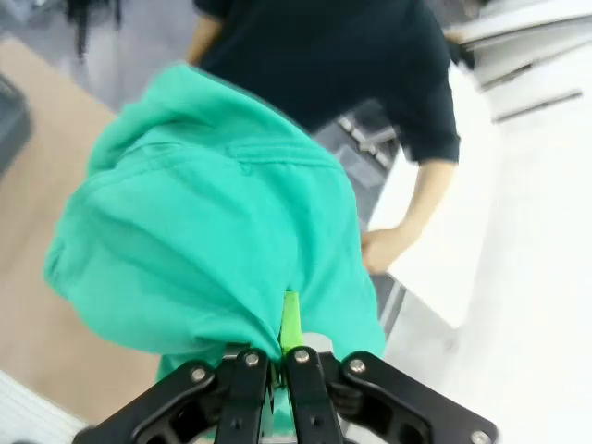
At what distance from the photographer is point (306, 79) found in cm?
61.8

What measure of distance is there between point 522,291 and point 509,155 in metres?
1.119

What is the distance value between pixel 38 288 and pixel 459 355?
1771mm

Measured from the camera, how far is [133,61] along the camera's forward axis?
1469 mm

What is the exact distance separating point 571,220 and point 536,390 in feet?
2.974

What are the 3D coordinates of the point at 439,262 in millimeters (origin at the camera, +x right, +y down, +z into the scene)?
(505, 110, 1104)

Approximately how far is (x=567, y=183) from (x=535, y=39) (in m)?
1.811

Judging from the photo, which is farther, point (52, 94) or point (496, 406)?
point (496, 406)

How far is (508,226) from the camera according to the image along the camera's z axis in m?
1.736

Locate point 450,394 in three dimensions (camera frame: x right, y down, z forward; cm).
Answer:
(76.7, 81.4, 141.5)

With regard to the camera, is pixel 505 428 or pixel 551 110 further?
pixel 551 110

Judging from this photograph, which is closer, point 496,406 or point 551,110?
point 496,406

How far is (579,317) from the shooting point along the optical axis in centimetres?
106.4

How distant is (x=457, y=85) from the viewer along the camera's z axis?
1356 mm

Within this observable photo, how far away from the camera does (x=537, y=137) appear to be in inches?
73.27

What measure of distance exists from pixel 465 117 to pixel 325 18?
111.8cm

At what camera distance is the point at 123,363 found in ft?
1.931

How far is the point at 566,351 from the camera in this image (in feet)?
3.400

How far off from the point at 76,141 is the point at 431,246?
42.67 inches

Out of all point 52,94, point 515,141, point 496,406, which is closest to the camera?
point 52,94

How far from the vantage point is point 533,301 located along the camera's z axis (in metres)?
1.336

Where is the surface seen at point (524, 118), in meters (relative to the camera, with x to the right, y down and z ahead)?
(1.773, -0.868, 2.074)

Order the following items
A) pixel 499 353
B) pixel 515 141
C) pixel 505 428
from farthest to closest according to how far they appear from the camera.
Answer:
1. pixel 515 141
2. pixel 499 353
3. pixel 505 428
